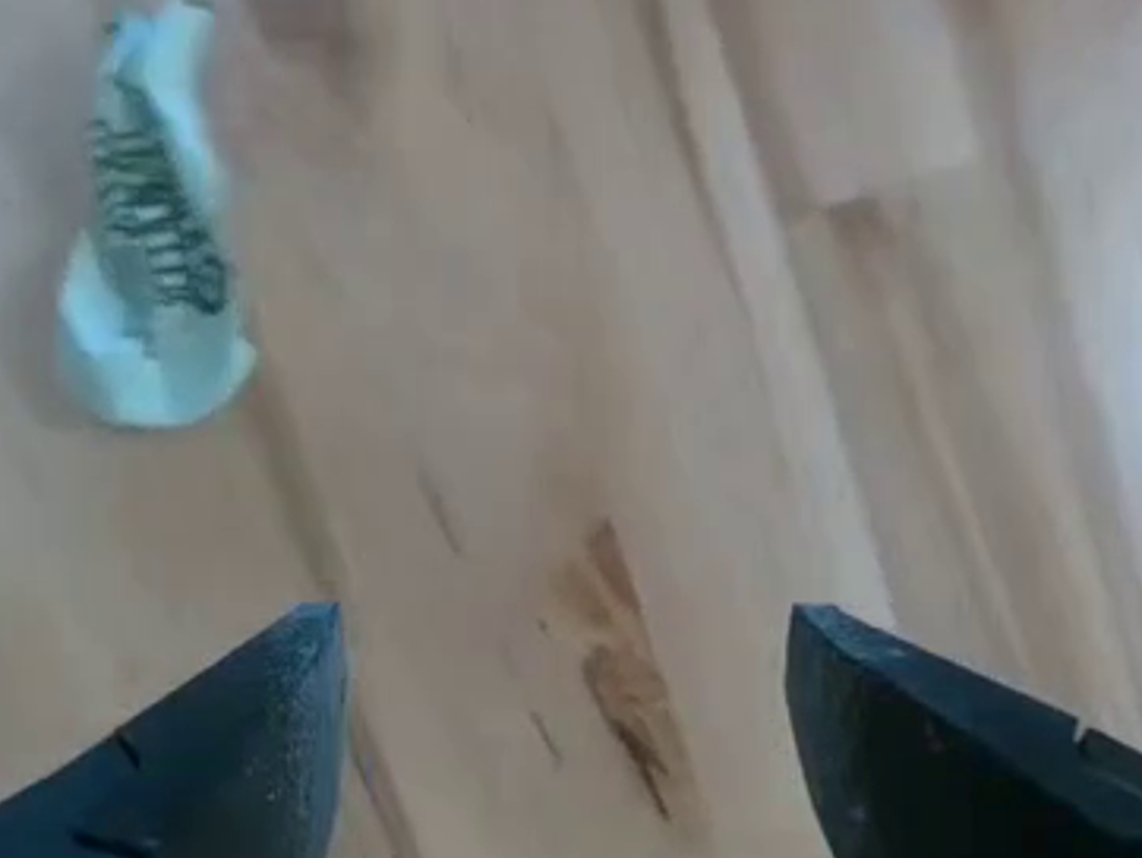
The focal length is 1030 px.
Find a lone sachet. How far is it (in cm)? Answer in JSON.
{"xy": [156, 228], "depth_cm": 14.7}
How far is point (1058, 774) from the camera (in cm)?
6.8
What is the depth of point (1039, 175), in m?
0.188
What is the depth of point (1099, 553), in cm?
19.1
